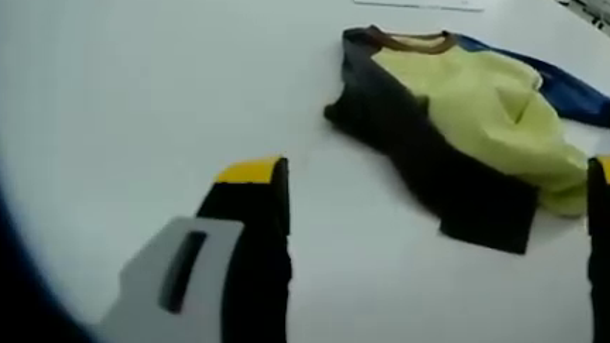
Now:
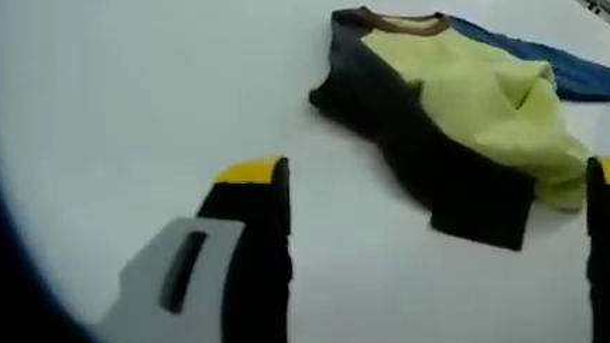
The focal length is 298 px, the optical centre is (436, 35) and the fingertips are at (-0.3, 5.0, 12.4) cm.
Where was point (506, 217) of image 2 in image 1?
[511, 224]
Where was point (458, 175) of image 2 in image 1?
[464, 185]
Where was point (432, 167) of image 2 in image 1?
[441, 177]
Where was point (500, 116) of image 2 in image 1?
[502, 128]
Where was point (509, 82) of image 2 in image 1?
[509, 96]
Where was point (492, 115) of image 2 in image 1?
[494, 127]
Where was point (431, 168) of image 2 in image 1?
[439, 178]
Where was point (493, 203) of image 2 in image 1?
[498, 211]
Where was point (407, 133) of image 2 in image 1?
[417, 146]
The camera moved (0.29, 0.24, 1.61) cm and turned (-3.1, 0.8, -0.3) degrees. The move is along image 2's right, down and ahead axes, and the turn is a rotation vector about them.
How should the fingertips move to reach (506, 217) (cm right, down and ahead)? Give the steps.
Same point in image 1: (511, 224)
Lens distortion: too large to triangulate
Depth ≈ 19.7 cm
Right of the camera ≈ 5.5 cm
Down from the camera ≈ 14.3 cm
Offset = (right, down, depth) - fingertips = (5.5, 14.3, 19.7) - (-0.3, 5.0, 12.4) = (5.8, 9.3, 7.3) cm
Is that point where the fingertips would close? no
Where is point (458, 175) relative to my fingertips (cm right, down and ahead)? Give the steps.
Same point in image 1: (464, 185)
Lens distortion: too large to triangulate
Depth ≈ 20.7 cm
Right of the camera ≈ 1.7 cm
Down from the camera ≈ 10.6 cm
Offset = (right, down, depth) - fingertips = (1.7, 10.6, 20.7) - (-0.3, 5.0, 12.4) = (2.0, 5.6, 8.3) cm
Is that point where the fingertips would close? no
